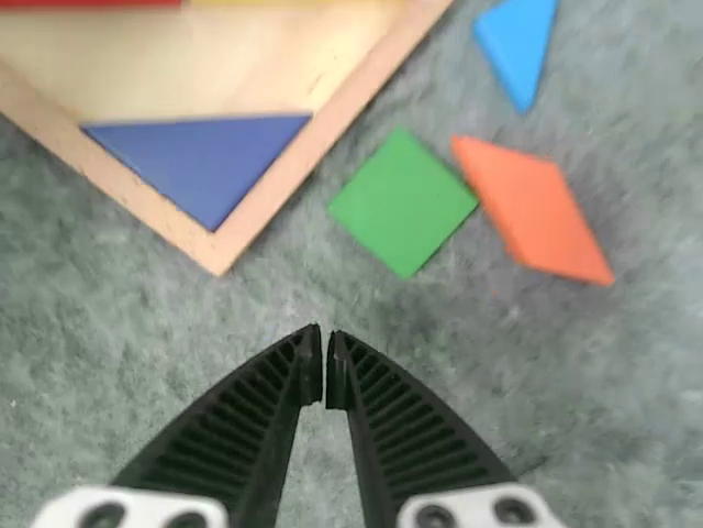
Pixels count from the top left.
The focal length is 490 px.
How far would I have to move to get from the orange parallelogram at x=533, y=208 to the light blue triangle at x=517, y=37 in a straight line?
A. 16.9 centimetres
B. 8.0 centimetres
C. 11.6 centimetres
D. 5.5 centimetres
D
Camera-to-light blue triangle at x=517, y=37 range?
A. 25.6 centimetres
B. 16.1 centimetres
B
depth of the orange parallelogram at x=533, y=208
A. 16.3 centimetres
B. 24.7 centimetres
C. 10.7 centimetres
A
